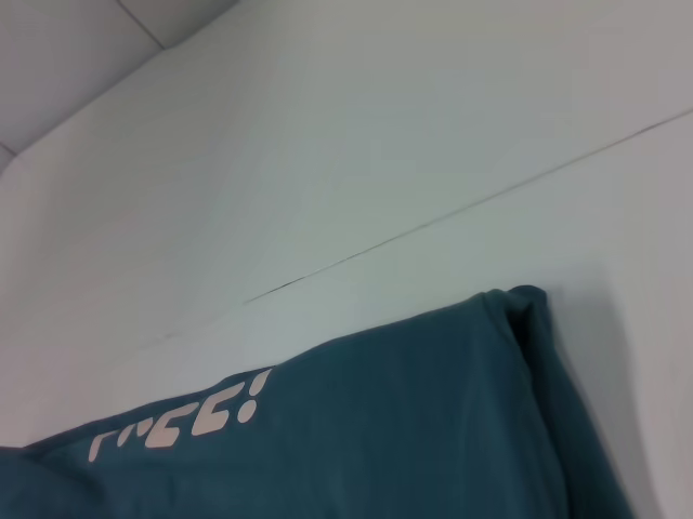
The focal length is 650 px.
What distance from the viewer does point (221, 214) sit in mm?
579

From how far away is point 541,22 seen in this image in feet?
1.514

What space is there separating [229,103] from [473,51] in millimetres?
325

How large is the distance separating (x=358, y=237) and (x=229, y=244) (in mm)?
145

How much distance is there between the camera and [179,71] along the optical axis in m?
0.898

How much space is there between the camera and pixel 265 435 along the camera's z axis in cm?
36.1

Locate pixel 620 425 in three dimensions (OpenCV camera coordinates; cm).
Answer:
(10.8, 6.6, 26.7)

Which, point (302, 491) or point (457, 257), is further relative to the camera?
point (457, 257)

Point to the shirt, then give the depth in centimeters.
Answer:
(379, 431), 30.7 centimeters

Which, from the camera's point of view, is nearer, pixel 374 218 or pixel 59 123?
pixel 374 218

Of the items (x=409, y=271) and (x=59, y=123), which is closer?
(x=409, y=271)

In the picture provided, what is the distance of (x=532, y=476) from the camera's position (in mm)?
256

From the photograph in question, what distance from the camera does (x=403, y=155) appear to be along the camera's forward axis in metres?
0.466

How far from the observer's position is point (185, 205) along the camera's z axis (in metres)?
0.635

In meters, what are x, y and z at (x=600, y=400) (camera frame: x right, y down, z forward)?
(0.104, 0.058, 0.277)

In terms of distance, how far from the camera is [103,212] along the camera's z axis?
0.760 metres

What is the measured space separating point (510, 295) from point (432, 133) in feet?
0.611

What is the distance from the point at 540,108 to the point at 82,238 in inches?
21.56
